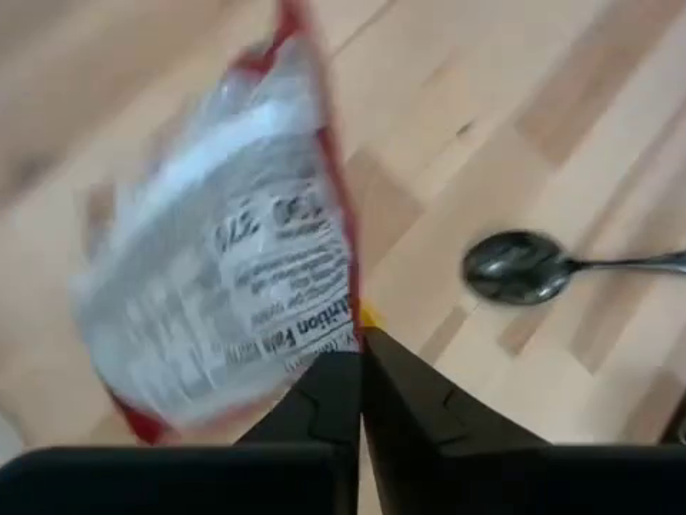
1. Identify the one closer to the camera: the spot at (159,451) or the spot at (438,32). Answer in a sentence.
Looking at the spot at (159,451) and the spot at (438,32), what sits nearer the lens is the spot at (159,451).
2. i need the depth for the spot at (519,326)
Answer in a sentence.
Looking through the camera, the spot at (519,326) is about 24.6 centimetres away.
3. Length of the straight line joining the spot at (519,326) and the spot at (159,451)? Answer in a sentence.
Measured in 3D, the distance from the spot at (519,326) to the spot at (159,451) is 23.9 centimetres.
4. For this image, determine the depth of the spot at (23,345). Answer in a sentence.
The camera sees the spot at (23,345) at a depth of 17.8 centimetres.
